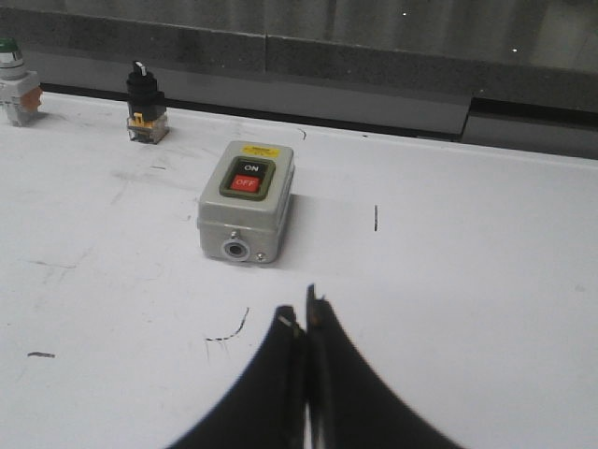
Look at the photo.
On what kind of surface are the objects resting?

A white, marked tabletop

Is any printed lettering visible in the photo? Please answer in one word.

Yes

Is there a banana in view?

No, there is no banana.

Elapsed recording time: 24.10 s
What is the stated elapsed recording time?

24.10 s

Along the viewing direction, how far away is the grey switch box @ x=246, y=211?

~12.2 in

